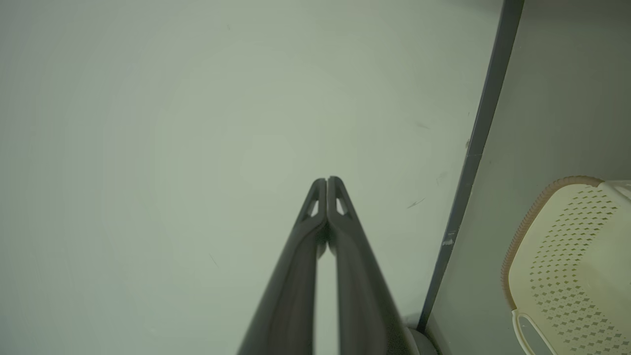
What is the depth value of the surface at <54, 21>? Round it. Around 39 centimeters.
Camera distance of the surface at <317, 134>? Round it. 59 centimeters, roughly.
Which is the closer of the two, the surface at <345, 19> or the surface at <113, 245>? The surface at <345, 19> is nearer the lens.
